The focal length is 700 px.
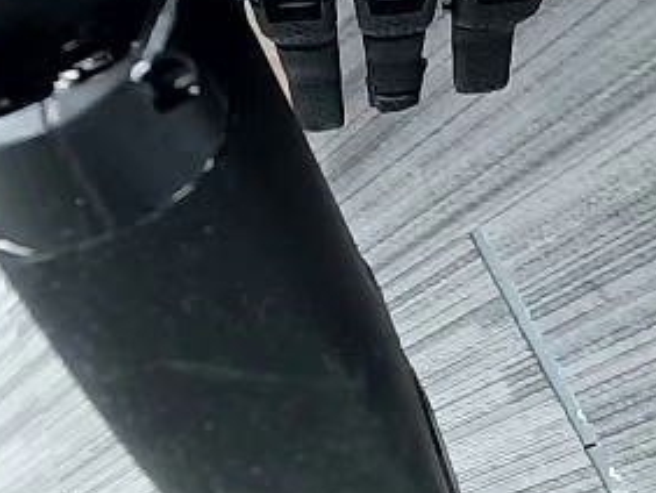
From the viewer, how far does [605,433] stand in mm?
654

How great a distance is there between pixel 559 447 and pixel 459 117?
33.2cm

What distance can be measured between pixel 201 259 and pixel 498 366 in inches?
27.07

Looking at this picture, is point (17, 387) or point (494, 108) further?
point (17, 387)

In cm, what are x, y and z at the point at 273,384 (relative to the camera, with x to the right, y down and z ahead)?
(-0.5, 1.3, 6.6)

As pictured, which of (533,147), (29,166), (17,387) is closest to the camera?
(29,166)

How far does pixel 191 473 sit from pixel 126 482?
114.3cm

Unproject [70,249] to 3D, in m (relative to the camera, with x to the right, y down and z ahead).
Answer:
(-0.021, 0.000, 0.056)

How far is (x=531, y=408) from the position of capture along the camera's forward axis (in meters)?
0.695

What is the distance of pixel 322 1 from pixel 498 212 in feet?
1.985

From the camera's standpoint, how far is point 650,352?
24.61 inches

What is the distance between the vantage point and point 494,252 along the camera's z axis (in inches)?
27.87

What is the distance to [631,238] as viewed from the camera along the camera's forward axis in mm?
626

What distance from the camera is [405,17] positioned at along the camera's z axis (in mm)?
135

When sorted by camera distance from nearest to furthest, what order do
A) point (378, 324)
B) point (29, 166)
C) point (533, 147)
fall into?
point (29, 166), point (378, 324), point (533, 147)

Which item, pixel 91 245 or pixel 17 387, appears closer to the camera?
pixel 91 245

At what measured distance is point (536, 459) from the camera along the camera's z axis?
2.290 feet

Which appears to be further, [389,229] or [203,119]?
[389,229]

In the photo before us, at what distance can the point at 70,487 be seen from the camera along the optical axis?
48.13 inches

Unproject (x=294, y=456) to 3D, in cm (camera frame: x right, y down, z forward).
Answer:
(-0.3, 2.0, 7.1)

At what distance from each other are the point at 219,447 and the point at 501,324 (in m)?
0.668

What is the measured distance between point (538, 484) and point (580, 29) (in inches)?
16.94

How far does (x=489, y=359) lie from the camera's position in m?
0.720
